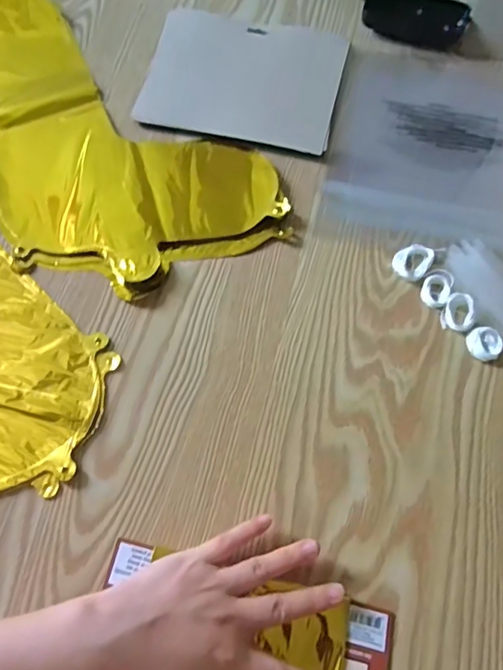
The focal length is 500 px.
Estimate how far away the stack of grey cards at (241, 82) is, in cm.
51.8
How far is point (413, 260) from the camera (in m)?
0.43
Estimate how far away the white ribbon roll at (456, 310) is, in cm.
41.0
